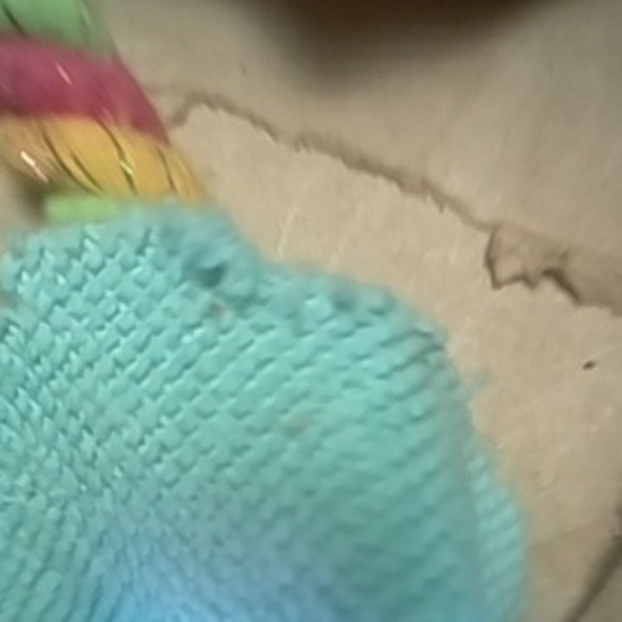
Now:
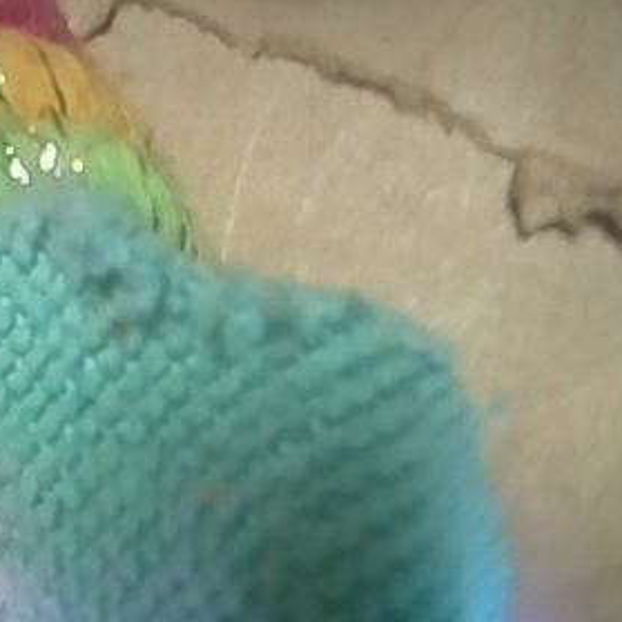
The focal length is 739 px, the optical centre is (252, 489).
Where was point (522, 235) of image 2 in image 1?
[496, 285]
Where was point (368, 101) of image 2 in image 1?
[381, 184]
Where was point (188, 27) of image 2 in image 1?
[245, 124]
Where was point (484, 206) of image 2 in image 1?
[467, 263]
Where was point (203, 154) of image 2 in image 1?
[256, 220]
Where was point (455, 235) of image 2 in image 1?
[446, 284]
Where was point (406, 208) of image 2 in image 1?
[409, 263]
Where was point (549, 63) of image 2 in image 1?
[515, 158]
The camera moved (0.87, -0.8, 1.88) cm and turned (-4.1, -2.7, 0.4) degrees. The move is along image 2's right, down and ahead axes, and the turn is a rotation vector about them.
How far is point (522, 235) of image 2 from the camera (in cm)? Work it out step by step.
Same point in image 1: (496, 285)
Lens distortion: small
Corrected for the turn = (496, 285) rotated by (4.1, 2.7, -0.4) degrees = (540, 221)
Disparity in x = 540 - 522 = 18 px
Pixels from centre = 540 - 252 = 288 px
Depth = (focal length * move right - pixels from centre * move ahead) / disparity = (739 * 0.87 - 288 * 1.88) / 18 = (642.93 - 541.44) / 18 = 101.49 / 18 = 5.6 cm
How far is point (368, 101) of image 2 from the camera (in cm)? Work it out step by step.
Same point in image 1: (381, 184)
Lens distortion: too large to triangulate
Depth ≈ 6.5 cm
